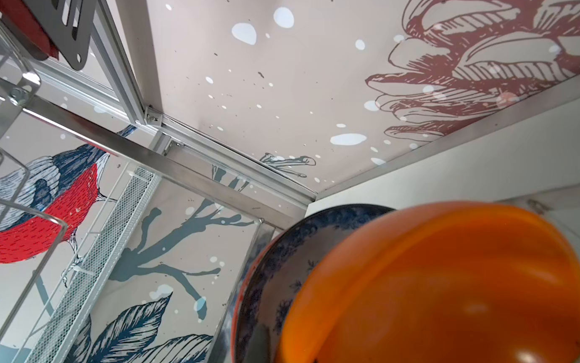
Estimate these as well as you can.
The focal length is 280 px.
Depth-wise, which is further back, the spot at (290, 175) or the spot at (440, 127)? the spot at (290, 175)
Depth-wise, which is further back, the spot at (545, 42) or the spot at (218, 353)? the spot at (545, 42)
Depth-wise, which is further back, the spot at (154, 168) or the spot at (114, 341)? the spot at (114, 341)
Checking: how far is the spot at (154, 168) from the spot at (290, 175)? around 46.6 centimeters
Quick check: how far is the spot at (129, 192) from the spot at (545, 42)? around 62.7 centimeters
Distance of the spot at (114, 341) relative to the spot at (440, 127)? around 65.3 centimeters
